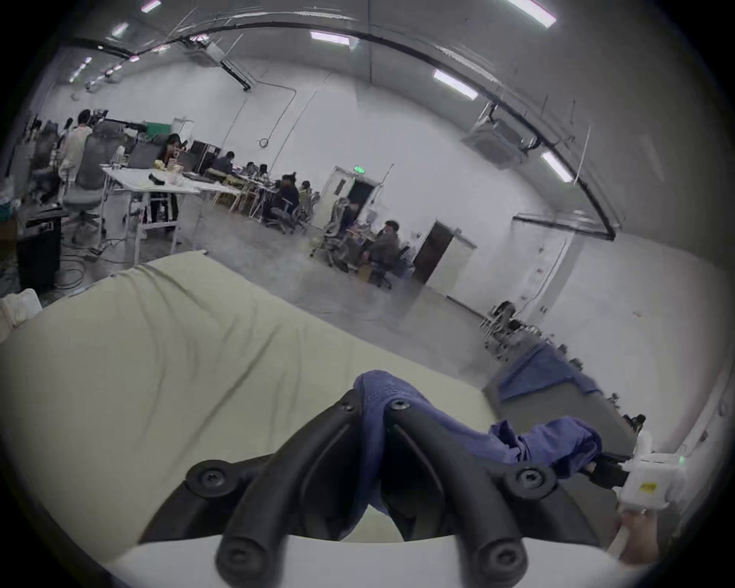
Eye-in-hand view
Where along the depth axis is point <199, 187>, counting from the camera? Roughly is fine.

Roughly 4 ft.

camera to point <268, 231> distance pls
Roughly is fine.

13 ft, roughly.

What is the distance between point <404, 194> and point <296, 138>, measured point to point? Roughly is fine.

approx 13 ft

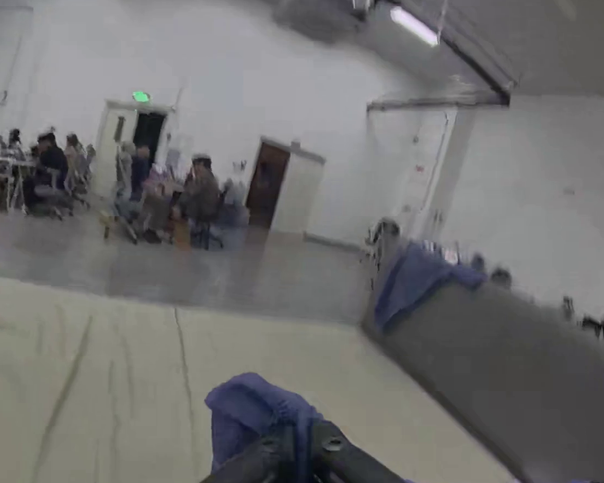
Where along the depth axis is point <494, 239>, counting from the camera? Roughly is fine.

Roughly 21 ft.

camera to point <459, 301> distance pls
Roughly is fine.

4 ft, roughly.

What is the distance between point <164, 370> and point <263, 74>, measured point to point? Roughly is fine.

approx 24 ft

